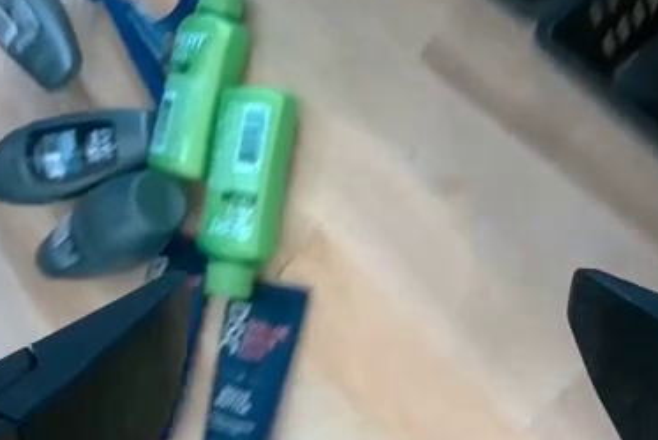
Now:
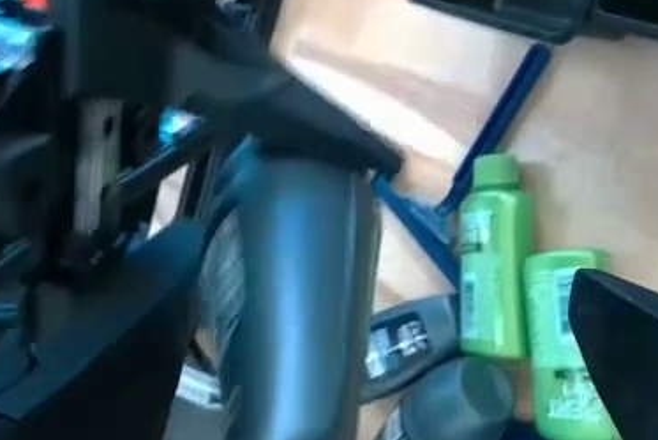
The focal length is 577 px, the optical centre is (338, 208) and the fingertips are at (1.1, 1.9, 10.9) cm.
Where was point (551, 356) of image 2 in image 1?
[224, 179]
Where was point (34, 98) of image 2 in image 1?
out of view
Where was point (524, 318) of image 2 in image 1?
[211, 143]
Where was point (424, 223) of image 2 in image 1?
[138, 33]
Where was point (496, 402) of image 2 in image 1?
[167, 214]
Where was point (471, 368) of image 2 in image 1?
[149, 181]
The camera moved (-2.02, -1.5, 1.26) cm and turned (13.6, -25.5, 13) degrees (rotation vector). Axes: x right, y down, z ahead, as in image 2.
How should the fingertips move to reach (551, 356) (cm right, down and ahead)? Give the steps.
In image 1: (224, 179)
Lens distortion: small
Corrected for the turn = (224, 179) rotated by (-13.6, 25.5, -13) degrees = (497, 316)
Parallax in x = 497 - 551 = -54 px
Pixels from centre = 497 - 338 = 159 px
Depth = (focal length * move right - pixels from centre * move ahead) / parallax = (577 * (-2.02) - 159 * 1.26) / (-54) = (-1165.54 - 200.34) / (-54) = -1365.88 / (-54) = 25.3 cm
Right of the camera = (x - centre x) * depth / focal length = (551 - 338) * 25.3 / 577 = 9.3 cm
Down from the camera = (y - centre y) * depth / focal length = (356 - 208) * 25.3 / 577 = 6.5 cm
From the fingertips = (right, down, depth) - fingertips = (9.3, 6.5, 25.3) - (1.1, 1.9, 10.9) = (8.2, 4.6, 14.4) cm
Is that point where the fingertips would close? no
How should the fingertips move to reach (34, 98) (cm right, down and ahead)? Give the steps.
In image 1: out of view, so can't triangulate
Depth ~ 12.4 cm
Right of the camera = (x - centre x) * depth / focal length = (34 - 338) * 12.4 / 577 = -6.5 cm
Down from the camera = (y - centre y) * depth / focal length = (98 - 208) * 12.4 / 577 = -2.4 cm
From the fingertips = (right, down, depth) - fingertips = (-6.5, -2.4, 12.4) - (1.1, 1.9, 10.9) = (-7.6, -4.3, 1.5) cm
Is that point where the fingertips would close? no
